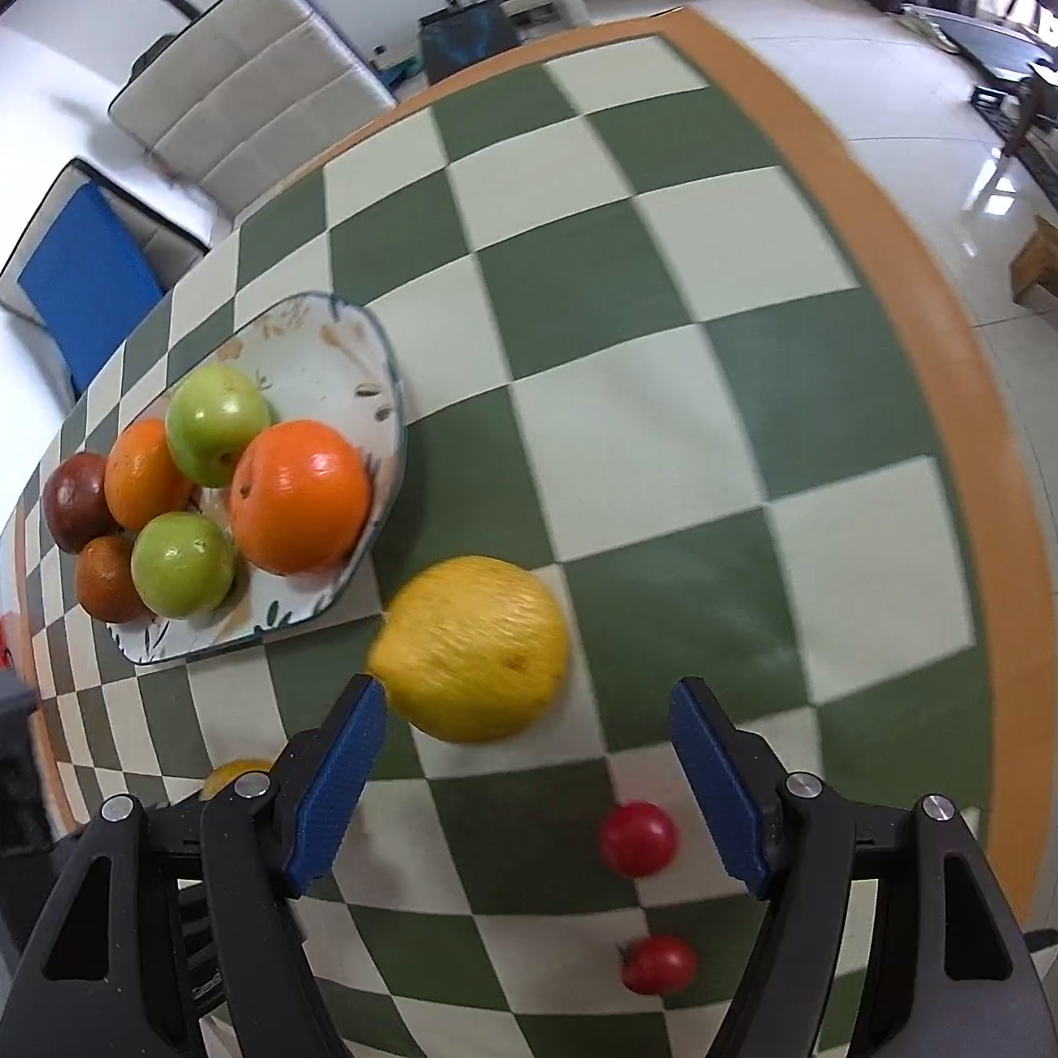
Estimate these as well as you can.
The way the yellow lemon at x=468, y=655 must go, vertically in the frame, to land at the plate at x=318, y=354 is up.
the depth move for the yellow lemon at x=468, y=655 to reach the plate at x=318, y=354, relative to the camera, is farther
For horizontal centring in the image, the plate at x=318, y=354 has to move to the right.
